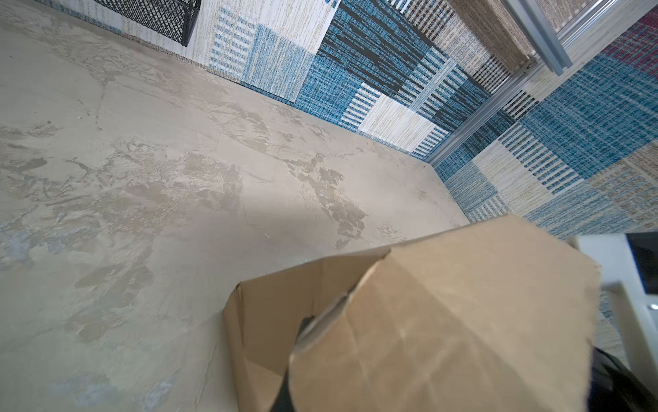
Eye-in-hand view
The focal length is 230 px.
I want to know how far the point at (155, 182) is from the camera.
25.7 centimeters.
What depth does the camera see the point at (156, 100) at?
32.9 centimeters.
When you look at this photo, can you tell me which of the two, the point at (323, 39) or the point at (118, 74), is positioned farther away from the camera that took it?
The point at (323, 39).
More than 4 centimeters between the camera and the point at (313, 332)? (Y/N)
Y.
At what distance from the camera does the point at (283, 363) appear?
13.1 centimeters.
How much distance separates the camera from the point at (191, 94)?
37.7 centimeters.
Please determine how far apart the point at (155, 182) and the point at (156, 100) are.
14.4 centimeters.
